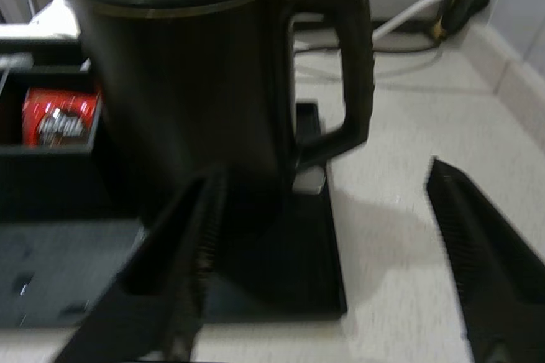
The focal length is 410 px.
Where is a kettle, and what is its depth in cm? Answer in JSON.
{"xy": [187, 42], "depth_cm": 19.7}
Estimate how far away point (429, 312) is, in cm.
28.8
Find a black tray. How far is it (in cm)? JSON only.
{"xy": [5, 275], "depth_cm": 29.0}
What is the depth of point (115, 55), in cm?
20.7
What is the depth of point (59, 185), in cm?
30.4
